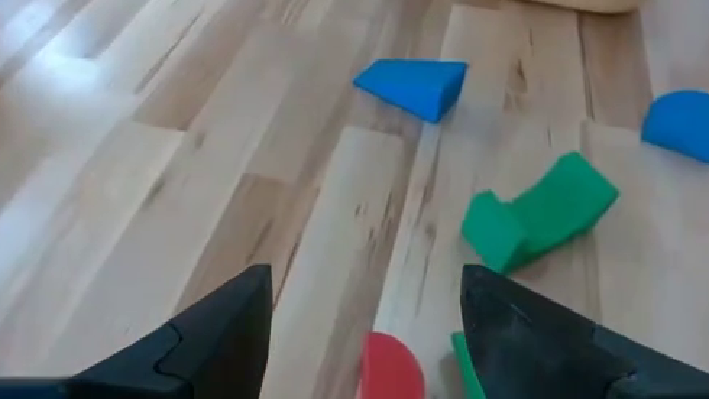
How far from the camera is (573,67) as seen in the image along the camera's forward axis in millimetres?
310

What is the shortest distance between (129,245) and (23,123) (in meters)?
0.119

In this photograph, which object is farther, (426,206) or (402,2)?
(402,2)

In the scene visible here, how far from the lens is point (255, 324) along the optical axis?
8.7cm

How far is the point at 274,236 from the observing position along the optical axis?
228 mm

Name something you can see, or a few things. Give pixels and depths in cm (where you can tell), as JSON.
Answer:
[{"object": "small red half-round block", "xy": [391, 391], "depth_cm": 15.9}, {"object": "green block", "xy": [469, 375]}]

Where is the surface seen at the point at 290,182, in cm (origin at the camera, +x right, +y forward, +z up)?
(-3.4, 24.8, 0.9)

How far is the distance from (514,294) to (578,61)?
0.274 m

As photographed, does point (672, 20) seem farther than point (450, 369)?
Yes

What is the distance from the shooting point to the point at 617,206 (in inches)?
9.64

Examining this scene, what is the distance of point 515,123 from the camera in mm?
278

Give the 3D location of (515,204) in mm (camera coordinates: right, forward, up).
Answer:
(77, 230, -3)

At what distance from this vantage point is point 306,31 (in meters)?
0.327

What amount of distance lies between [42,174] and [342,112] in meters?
0.171

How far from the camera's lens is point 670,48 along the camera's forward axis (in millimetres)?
324

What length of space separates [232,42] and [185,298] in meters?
0.188

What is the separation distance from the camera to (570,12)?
1.135 ft

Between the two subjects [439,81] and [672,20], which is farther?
[672,20]
